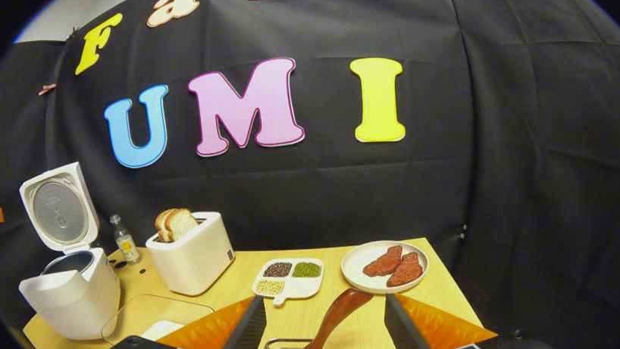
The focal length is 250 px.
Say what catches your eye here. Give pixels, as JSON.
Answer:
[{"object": "brown wooden spoon", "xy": [321, 341]}]

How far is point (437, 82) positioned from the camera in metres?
0.658

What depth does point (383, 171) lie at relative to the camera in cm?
71.7

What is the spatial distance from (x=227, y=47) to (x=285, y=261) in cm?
75.6

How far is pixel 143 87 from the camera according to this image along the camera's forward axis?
0.679 metres

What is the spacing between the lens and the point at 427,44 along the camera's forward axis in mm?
635

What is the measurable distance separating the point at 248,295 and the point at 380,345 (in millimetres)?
308

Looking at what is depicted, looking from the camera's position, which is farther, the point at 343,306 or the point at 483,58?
the point at 483,58

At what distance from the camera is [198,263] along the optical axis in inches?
18.92

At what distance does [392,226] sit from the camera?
749 millimetres

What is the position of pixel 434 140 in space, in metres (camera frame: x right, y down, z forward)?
(0.396, -0.129, 0.694)

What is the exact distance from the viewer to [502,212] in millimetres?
575

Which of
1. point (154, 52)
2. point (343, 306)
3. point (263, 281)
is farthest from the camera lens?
point (154, 52)

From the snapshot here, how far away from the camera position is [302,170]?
2.376 feet

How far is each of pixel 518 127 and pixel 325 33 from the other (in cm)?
67.2

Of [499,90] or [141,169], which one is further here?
[141,169]

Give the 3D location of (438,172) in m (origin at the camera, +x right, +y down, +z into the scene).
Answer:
(0.419, -0.013, 0.712)

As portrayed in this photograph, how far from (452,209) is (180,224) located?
84.0cm
